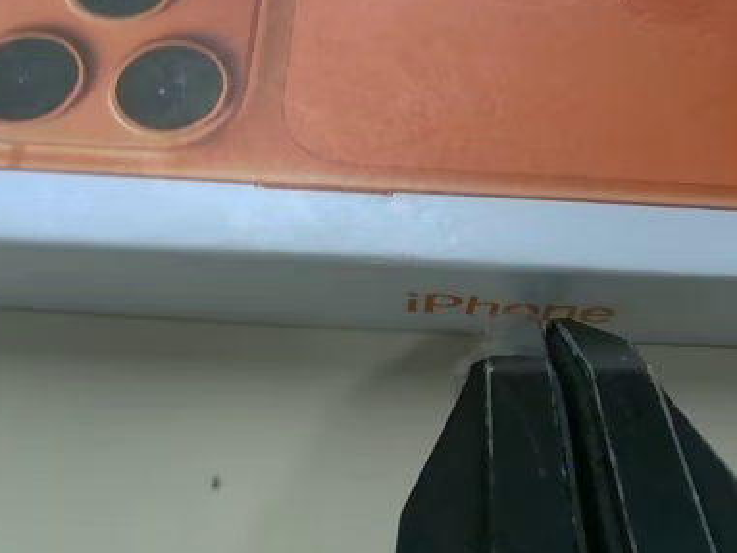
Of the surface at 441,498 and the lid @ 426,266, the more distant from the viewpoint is the lid @ 426,266.
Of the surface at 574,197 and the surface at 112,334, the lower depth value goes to the surface at 574,197.
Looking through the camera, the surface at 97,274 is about 9.7 centimetres away.
